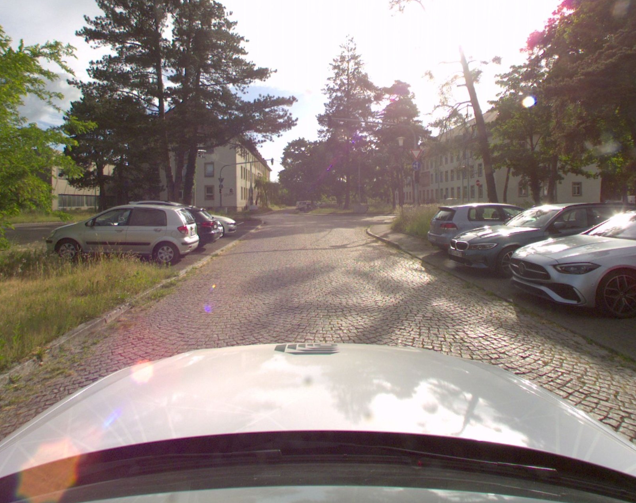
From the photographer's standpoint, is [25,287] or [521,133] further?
[521,133]

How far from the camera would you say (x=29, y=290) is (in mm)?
6384

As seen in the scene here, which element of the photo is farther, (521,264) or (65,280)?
(65,280)

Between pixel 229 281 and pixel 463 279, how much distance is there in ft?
15.7

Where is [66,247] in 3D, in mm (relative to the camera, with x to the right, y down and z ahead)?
(-6350, -116, 9454)

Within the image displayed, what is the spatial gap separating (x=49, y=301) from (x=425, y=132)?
4494cm

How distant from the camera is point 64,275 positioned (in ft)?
25.3

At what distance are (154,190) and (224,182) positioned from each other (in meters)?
10.4

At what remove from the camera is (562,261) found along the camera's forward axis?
569 cm

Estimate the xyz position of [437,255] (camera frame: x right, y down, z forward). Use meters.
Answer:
(3.50, 0.07, 11.67)

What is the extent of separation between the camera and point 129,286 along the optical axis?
6.80m

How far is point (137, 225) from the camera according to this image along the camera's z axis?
9.62 meters

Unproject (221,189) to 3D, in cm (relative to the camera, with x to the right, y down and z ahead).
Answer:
(-1258, -792, 4841)

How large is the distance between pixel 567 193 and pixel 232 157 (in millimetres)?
51683

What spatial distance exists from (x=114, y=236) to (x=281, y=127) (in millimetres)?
21940

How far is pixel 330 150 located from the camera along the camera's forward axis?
166 ft

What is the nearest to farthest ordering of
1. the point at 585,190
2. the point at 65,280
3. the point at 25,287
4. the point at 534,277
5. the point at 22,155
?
the point at 534,277, the point at 25,287, the point at 65,280, the point at 22,155, the point at 585,190

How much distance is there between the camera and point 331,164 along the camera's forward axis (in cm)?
5244

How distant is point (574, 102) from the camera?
12.7 m

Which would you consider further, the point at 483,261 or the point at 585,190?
the point at 585,190

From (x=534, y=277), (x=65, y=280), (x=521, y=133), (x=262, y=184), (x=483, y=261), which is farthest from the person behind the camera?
(x=262, y=184)

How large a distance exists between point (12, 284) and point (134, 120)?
858 inches

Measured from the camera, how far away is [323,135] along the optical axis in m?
54.0
